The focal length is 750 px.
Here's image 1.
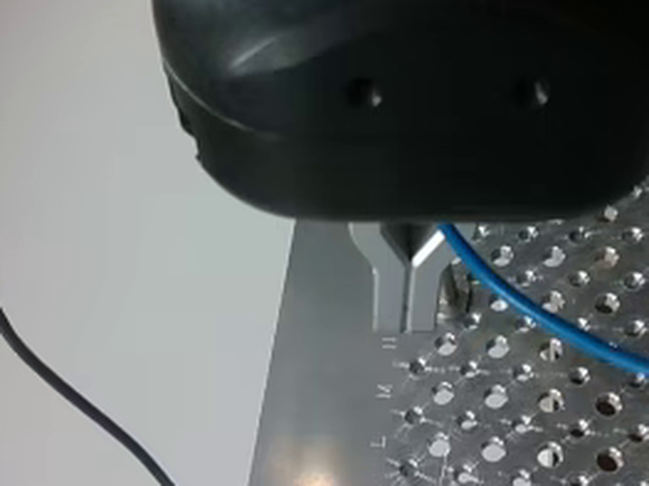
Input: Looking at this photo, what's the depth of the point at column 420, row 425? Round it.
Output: Roughly 11 inches
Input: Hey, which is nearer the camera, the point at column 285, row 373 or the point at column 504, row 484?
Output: The point at column 504, row 484
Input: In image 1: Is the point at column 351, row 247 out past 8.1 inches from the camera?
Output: Yes
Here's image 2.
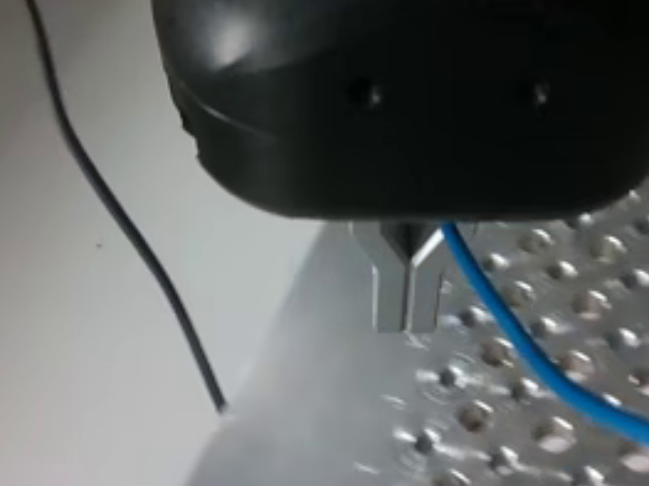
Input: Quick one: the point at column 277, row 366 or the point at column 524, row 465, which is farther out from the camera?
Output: The point at column 277, row 366
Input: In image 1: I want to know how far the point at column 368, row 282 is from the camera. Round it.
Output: Roughly 12 inches
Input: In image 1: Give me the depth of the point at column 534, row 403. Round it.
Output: Roughly 11 inches
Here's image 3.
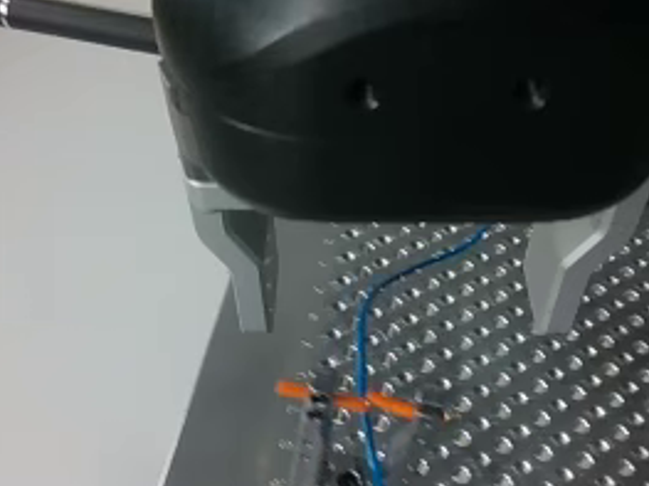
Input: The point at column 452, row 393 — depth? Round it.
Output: Roughly 15 inches
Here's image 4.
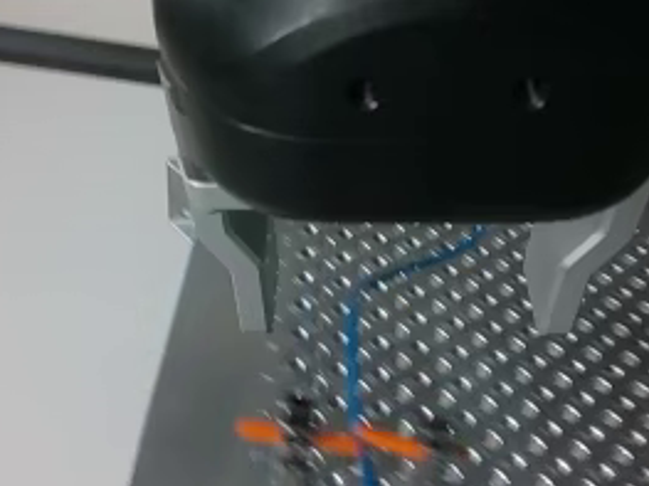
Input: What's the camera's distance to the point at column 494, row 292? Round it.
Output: Roughly 16 inches
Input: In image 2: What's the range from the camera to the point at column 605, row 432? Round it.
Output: Roughly 7 inches
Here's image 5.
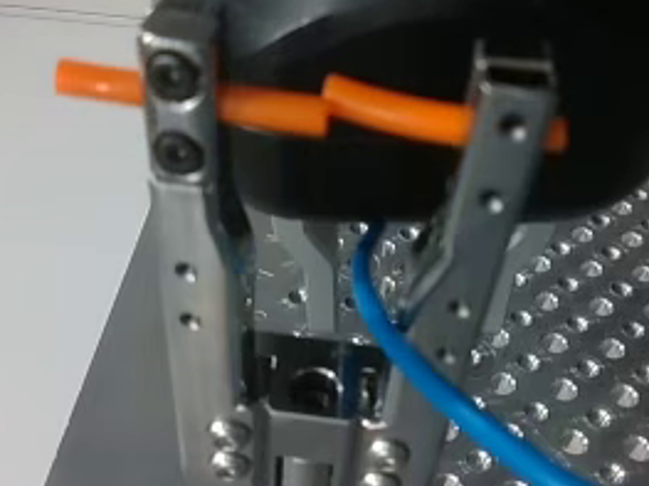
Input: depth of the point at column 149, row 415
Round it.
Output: Roughly 9 inches
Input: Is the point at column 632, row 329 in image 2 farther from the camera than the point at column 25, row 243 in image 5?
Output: No
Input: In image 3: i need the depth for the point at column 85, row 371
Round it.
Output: Roughly 15 inches
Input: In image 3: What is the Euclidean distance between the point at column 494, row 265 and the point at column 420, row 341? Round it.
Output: Roughly 3 inches
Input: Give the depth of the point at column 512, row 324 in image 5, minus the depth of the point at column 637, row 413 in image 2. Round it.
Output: 3 inches
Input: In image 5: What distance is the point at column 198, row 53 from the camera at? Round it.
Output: Roughly 2 inches
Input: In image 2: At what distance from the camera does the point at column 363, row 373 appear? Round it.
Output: Roughly 8 inches
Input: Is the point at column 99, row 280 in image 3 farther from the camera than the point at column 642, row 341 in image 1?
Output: Yes
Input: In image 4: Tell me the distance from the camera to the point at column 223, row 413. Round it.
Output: Roughly 13 inches
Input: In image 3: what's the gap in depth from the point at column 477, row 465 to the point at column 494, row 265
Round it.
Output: Roughly 4 inches
